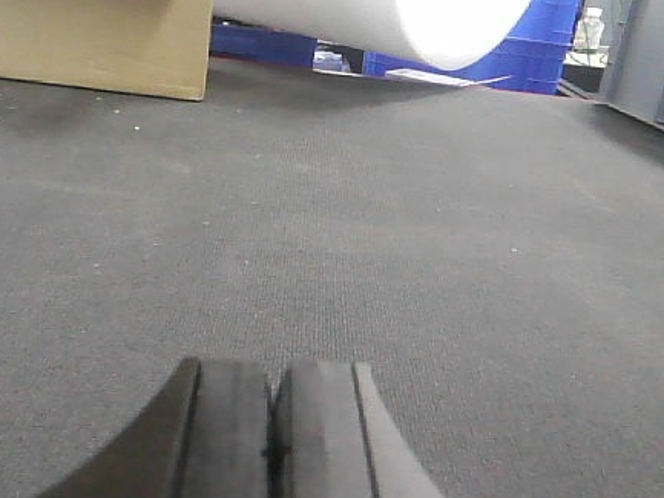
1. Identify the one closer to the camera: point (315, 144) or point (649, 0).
Point (315, 144)
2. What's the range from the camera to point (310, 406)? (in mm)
100 mm
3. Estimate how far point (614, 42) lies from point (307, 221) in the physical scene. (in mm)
777 mm
